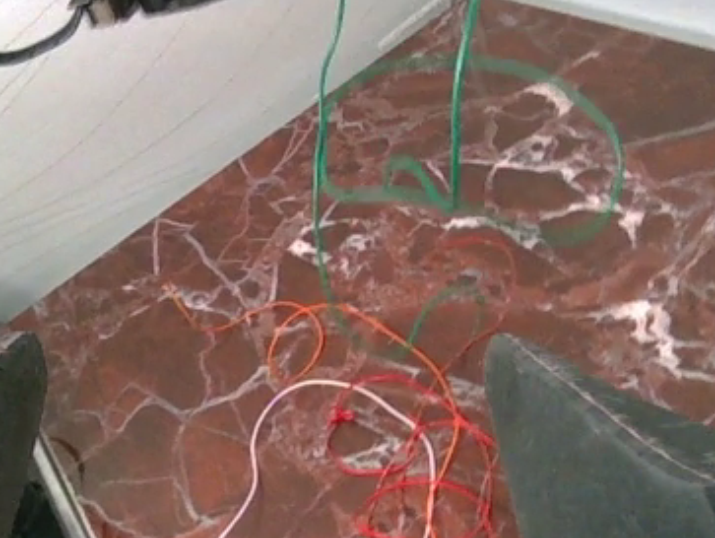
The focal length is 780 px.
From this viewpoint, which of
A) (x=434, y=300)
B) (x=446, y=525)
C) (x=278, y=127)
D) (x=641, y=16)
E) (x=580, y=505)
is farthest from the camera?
(x=278, y=127)

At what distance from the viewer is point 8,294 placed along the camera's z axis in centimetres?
83.1

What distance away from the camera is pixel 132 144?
0.844 m

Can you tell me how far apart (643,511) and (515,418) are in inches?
1.69

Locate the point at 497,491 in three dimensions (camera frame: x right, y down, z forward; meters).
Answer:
(0.088, 0.142, 0.510)

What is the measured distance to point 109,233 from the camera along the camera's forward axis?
0.843 m

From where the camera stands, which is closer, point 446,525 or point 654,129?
point 446,525

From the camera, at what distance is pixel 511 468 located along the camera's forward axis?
0.132 metres

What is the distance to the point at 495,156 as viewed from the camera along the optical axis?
29.03 inches

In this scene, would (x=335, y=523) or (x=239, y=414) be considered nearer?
(x=335, y=523)

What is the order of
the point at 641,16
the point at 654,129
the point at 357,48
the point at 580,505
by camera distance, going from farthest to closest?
the point at 357,48 → the point at 641,16 → the point at 654,129 → the point at 580,505

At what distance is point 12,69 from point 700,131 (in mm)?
637

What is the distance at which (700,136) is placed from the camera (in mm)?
677

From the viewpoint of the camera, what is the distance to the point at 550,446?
0.370ft

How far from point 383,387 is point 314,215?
0.738ft

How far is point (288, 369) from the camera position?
0.630m

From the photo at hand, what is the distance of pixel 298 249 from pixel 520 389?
611 millimetres

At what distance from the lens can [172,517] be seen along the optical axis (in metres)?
0.562

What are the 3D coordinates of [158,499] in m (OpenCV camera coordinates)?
(-0.152, 0.175, 0.577)

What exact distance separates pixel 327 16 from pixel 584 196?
416 millimetres

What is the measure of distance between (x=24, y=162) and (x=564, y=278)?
0.546m

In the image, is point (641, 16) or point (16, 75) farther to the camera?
point (641, 16)

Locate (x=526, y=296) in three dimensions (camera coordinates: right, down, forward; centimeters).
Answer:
(12.8, 2.1, 61.2)
